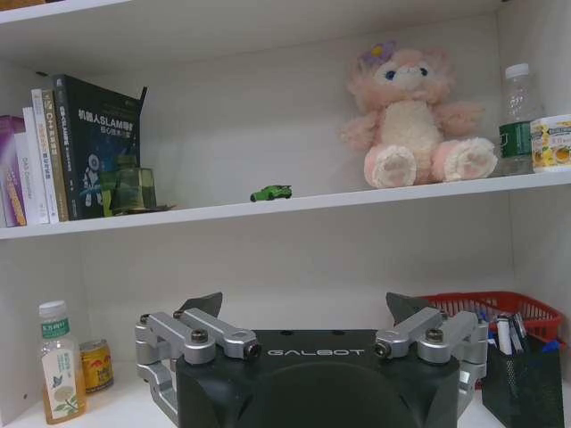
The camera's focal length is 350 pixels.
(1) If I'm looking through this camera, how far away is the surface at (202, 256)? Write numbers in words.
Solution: Seventy-nine centimetres.
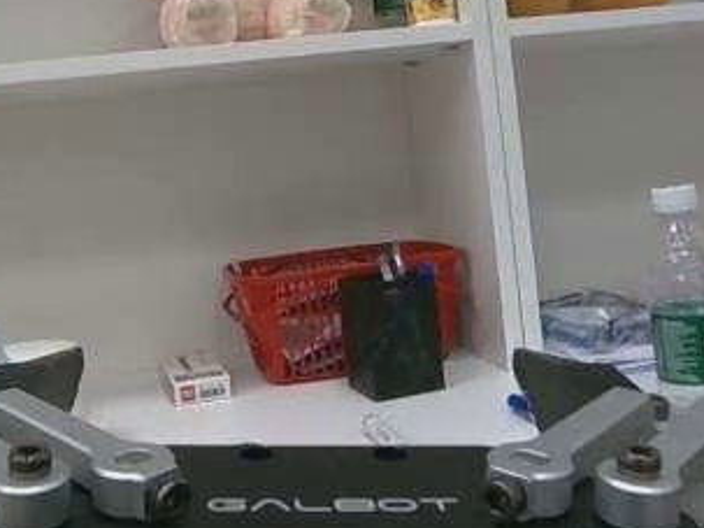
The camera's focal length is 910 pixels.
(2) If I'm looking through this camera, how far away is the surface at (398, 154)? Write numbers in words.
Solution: One hundred thirteen centimetres.
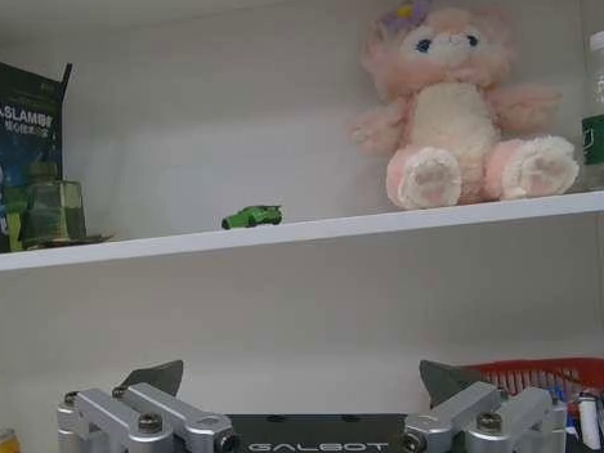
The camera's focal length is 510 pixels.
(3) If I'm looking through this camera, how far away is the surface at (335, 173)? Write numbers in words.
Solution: Seventy-five centimetres.
